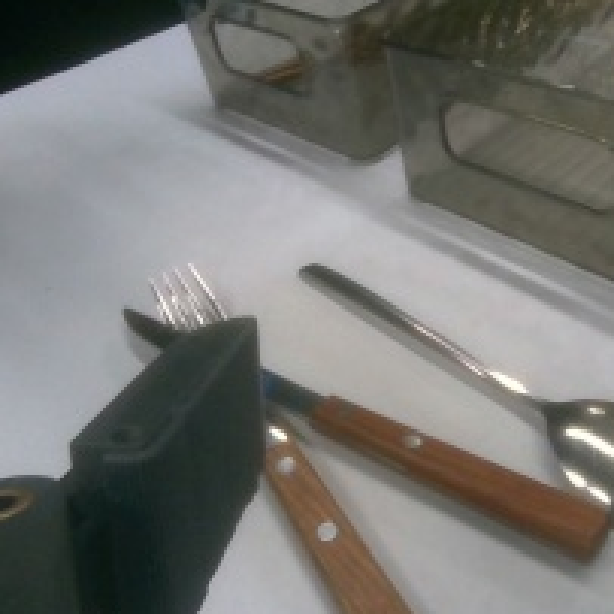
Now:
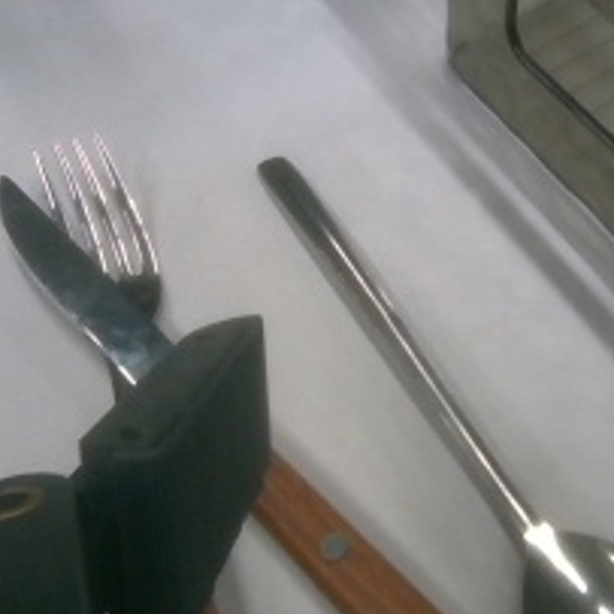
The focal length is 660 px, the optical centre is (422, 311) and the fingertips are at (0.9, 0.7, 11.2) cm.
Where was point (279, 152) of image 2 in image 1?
[311, 261]
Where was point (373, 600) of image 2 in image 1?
[447, 460]
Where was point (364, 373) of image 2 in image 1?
[402, 361]
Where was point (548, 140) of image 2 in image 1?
[491, 213]
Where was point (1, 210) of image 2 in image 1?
[127, 326]
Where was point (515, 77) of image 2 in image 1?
[460, 183]
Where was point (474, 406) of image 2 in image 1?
[482, 359]
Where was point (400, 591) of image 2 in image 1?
[464, 450]
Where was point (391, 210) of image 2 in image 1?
[395, 274]
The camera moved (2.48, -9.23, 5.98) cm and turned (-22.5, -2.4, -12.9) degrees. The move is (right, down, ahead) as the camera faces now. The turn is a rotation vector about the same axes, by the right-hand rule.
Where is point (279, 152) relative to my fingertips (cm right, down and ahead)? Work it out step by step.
Match in image 1: (311, 261)
Lens distortion: small
Without the rotation = (311, 261) rotated by (22.5, 2.4, 12.9) degrees = (375, -44)
Disparity in y = -44 - 152 = -196 px
Pixels from centre = -44 - 311 = -355 px
Depth = (focal length × move down - pixels from centre × move ahead) / disparity = (660 × (-9.23) - (-355) × 5.98) / (-196) = (-6091.8 - (-2122.9)) / (-196) = -3968.9 / (-196) = 20.2 cm
Right of the camera = (x - centre x) × depth / focal length = (279 - 422) × 20.2 / 660 = -4.4 cm
Down from the camera = (y - centre y) × depth / focal length = (152 - 311) × 20.2 / 660 = -4.9 cm
Offset = (right, down, depth) - fingertips = (-4.4, -4.9, 20.2) - (0.9, 0.7, 11.2) = (-5.3, -5.6, 9.0) cm
Is that point where the fingertips would close? no
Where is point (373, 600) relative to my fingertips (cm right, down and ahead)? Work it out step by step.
Match in image 1: (447, 460)
Lens distortion: small
Without the rotation = (447, 460) rotated by (22.5, 2.4, 12.9) degrees = (470, 204)
Disparity in y = 204 - 600 = -396 px
Pixels from centre = 204 - 311 = -107 px
Depth = (focal length × move down - pixels from centre × move ahead) / disparity = (660 × (-9.23) - (-107) × 5.98) / (-396) = (-6091.8 - (-639.86)) / (-396) = -5451.94 / (-396) = 13.8 cm
Right of the camera = (x - centre x) × depth / focal length = (373 - 422) × 13.8 / 660 = -1.0 cm
Down from the camera = (y - centre y) × depth / focal length = (600 - 311) × 13.8 / 660 = 6.0 cm
Offset = (right, down, depth) - fingertips = (-1.0, 6.0, 13.8) - (0.9, 0.7, 11.2) = (-1.9, 5.3, 2.6) cm
Is that point where the fingertips would close? no
